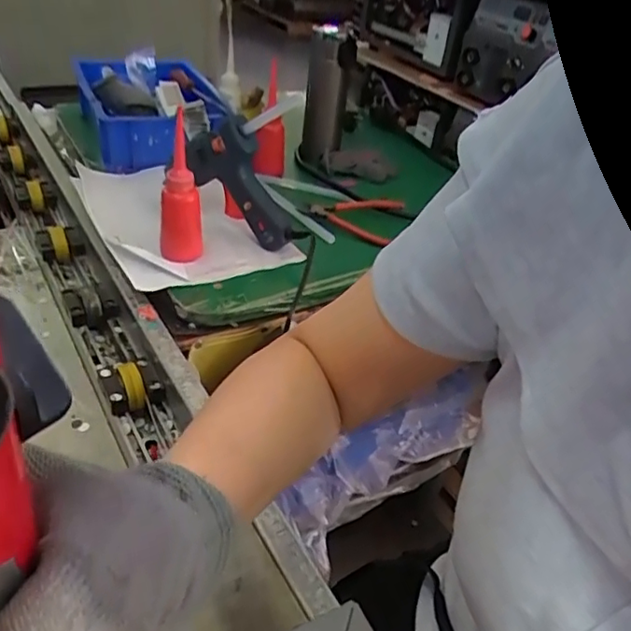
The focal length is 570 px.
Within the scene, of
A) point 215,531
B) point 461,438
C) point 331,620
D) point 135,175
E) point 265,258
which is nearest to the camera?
point 215,531

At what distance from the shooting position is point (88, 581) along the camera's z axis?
0.331 feet

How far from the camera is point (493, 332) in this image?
0.933ft

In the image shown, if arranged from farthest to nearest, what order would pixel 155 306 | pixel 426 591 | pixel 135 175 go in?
pixel 135 175 → pixel 155 306 → pixel 426 591

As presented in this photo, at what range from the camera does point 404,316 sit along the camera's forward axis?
0.293 meters

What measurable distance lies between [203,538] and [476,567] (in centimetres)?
14.5

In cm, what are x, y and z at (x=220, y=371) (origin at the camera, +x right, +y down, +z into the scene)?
(-10.8, 6.4, 65.2)

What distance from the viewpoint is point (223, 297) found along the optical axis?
2.059ft

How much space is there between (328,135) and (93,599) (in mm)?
888

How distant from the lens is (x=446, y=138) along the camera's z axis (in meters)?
1.109

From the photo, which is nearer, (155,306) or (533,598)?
(533,598)

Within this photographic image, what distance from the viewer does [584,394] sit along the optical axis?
22.1cm

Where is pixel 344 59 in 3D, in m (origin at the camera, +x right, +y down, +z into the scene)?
(0.043, -0.378, 0.845)

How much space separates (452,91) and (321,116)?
0.959 feet

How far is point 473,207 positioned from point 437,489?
1.189 meters

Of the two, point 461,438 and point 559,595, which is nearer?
point 559,595

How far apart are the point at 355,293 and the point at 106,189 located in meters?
0.560

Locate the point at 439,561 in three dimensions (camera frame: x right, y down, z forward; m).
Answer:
(0.099, 0.196, 0.456)

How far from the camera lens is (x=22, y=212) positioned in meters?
0.853

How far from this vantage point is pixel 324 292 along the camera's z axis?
26.14 inches

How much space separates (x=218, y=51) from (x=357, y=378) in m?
1.431

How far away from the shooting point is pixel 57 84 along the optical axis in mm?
1686

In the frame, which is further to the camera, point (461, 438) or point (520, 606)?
point (461, 438)
